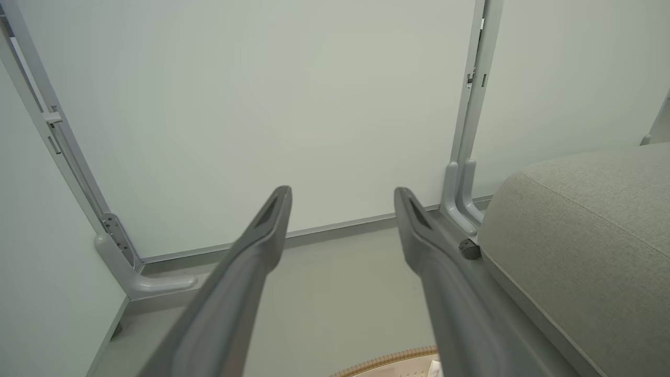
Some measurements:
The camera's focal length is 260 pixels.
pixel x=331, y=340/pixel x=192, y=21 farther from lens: pixel x=331, y=340
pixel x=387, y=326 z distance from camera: 0.58 m
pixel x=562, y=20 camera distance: 0.67 m
